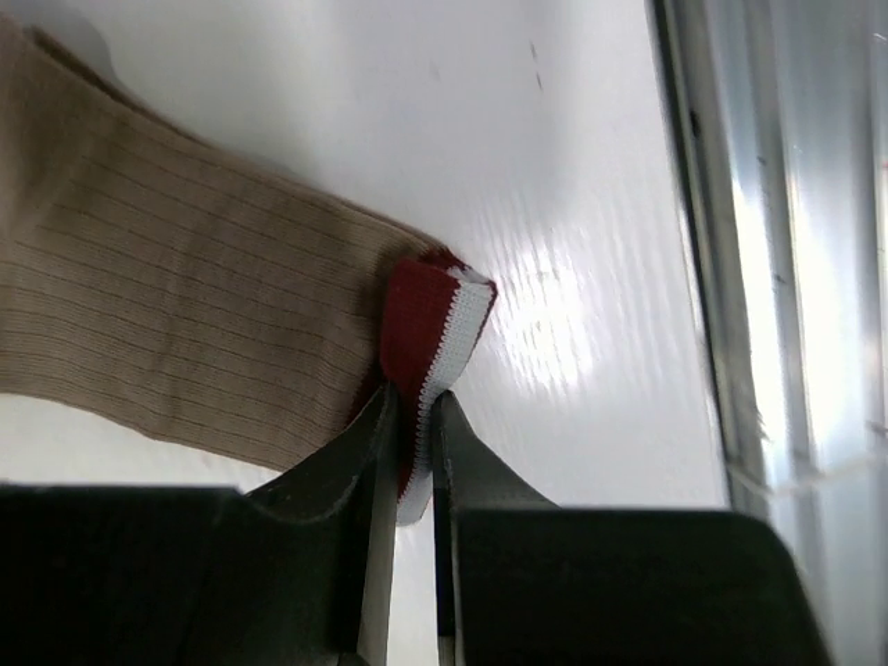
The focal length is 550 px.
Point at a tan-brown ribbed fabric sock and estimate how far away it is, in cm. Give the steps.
Pixel: (192, 297)
Endpoints: (75, 406), (210, 147)
Size in pixels = sqrt((210 - 75)^2 + (406 - 147)^2) = 292 px
True size ≈ 8.1 cm
Distance = focal length * true size / size in pixels = 550 * 8.1 / 292 = 15.3 cm
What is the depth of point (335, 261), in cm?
14.6
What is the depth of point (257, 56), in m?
0.14
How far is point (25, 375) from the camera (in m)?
0.15
